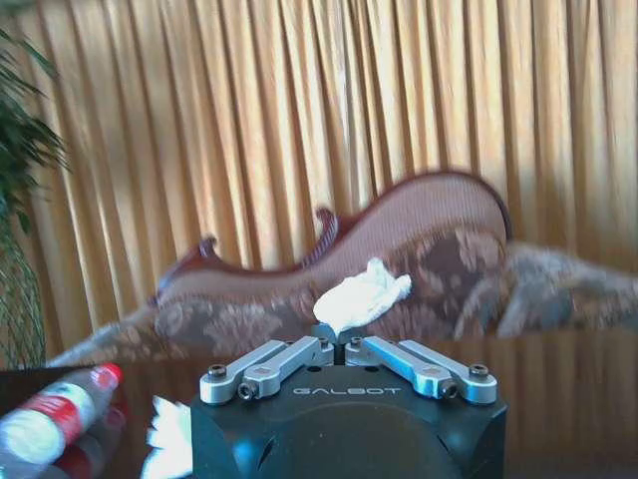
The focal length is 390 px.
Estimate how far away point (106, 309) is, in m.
2.519
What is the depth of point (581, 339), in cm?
55.4
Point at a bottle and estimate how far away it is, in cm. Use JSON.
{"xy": [36, 431], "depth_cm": 39.2}
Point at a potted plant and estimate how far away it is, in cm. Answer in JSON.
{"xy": [30, 144], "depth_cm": 192.5}
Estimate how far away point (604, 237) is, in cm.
221.2
